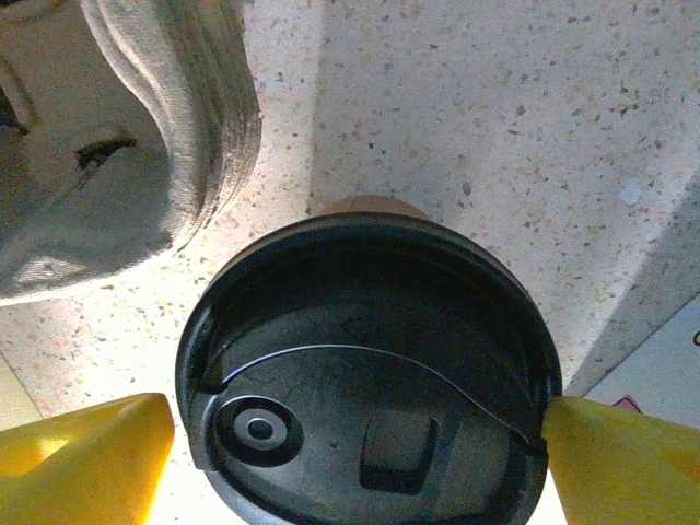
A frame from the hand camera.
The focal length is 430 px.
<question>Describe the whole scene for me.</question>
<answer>The camera looks down on a cup with a black plastic lid, standing on a pale speckled surface between two yellow gripper fingers. A beige-grey fabric item lies at the upper left, and part of a white item shows at the right edge. Strong light and shadows fall across the surface.</answer>
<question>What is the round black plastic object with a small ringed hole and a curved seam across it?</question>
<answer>A cup lid</answer>
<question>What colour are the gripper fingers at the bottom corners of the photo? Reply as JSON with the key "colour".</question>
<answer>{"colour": "yellow"}</answer>
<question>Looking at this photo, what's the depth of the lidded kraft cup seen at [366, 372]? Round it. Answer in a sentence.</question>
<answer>The distance between the lens and the lidded kraft cup seen at [366, 372] is 3 inches.</answer>
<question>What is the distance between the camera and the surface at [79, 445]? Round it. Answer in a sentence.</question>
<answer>Looking through the camera, the surface at [79, 445] is about 3 inches away.</answer>
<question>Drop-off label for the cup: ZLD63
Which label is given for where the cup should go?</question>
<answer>ZLD63</answer>
